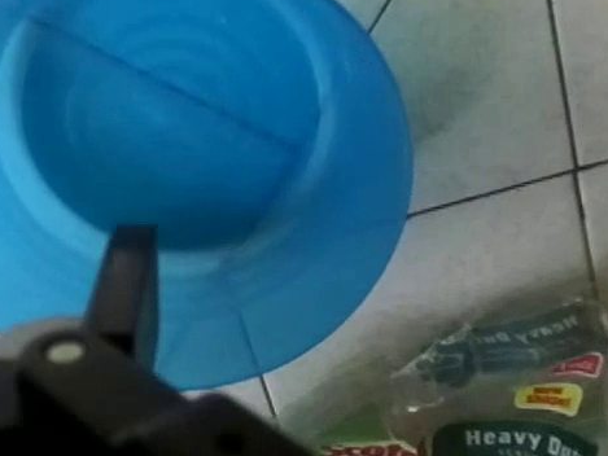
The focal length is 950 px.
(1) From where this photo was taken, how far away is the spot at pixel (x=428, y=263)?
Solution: 0.292 m.
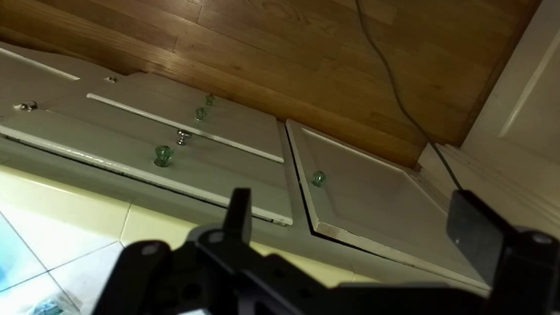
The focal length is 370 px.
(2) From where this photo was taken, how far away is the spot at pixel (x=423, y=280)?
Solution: 0.572 m.
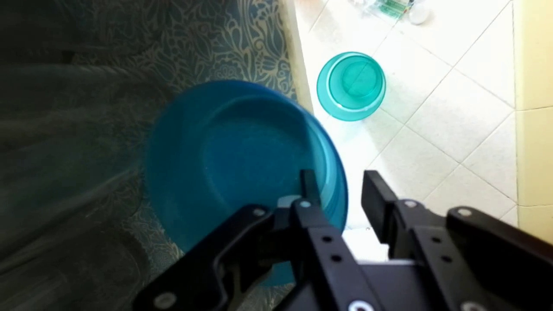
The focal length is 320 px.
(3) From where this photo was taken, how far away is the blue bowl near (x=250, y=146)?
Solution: 0.194 m.
